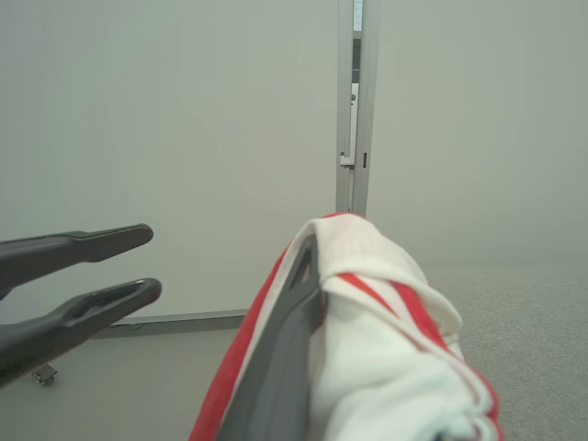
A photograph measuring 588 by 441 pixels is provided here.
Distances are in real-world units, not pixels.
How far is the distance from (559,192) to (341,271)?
985 millimetres

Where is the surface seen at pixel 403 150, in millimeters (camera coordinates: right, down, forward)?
(264, -168, 706)

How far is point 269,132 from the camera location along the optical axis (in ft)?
2.233

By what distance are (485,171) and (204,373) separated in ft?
2.817

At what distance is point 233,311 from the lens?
83.7 centimetres

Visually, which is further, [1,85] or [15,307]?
[15,307]

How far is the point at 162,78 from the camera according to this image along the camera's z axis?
2.071 ft

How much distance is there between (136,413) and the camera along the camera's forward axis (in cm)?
65.3

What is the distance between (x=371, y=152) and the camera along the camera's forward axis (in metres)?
0.707

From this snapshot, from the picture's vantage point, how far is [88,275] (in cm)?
77.9

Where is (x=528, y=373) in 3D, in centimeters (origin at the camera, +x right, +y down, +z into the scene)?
(22.9, 15.0, 27.3)

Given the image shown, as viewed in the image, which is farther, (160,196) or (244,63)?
(160,196)

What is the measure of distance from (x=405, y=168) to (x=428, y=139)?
0.087m

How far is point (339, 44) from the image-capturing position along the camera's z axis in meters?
0.625

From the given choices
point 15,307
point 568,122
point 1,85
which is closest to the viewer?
point 1,85

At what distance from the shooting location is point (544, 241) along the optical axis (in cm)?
80.6

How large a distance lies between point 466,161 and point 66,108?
0.909 meters

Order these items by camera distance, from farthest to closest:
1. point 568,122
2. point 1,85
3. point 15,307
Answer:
point 15,307
point 568,122
point 1,85

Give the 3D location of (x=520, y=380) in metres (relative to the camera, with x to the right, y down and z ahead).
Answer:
(0.217, 0.154, 0.269)

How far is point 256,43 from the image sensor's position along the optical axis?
617mm

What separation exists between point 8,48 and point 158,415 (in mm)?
802

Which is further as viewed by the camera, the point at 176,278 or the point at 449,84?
the point at 176,278

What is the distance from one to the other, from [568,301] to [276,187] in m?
0.572
